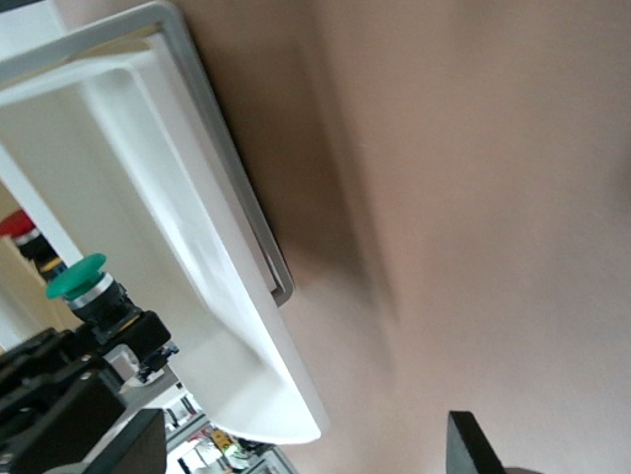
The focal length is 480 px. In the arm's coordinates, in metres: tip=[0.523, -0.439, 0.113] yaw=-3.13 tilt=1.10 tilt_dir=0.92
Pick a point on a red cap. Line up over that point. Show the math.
Red cap: pixel (16, 225)
Where the gripper would land: (513, 263)
Offset right in the image ~ -0.295 m
Offset up in the image ~ -0.088 m (measured in the arm's xy plane; from this camera angle, the point appears above the landing spot)
Image right, in the arm's axes = (cos(yaw), sin(yaw)) = (cos(-3.13), sin(-3.13)) = (-1.000, -0.012)
Image up, in the arm's axes = (-sin(yaw), cos(yaw)) = (0.012, -1.000)
Move = offset right * image right + offset up * image up = -0.295 * (-1.000, -0.012) + (-0.088) * (0.012, -1.000) = (0.294, 0.092) m
Goal = tip + move = (0.523, -0.439) + (0.294, 0.092) = (0.817, -0.347) m
Length of the move = sqrt(0.294**2 + 0.092**2) = 0.308 m
Lined up to begin with (within 0.02 m)? 0.308 >= 0.02, so no
